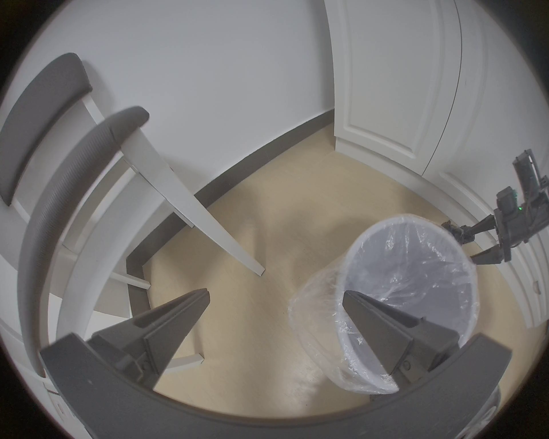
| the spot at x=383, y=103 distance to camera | 32.6 centimeters |
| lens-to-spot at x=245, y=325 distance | 34.6 centimeters |
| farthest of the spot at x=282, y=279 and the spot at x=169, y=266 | the spot at x=169, y=266 |
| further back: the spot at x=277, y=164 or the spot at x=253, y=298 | the spot at x=277, y=164 |
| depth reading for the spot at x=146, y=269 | 51.4 centimeters |
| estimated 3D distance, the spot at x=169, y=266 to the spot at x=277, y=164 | 66.0 centimeters |
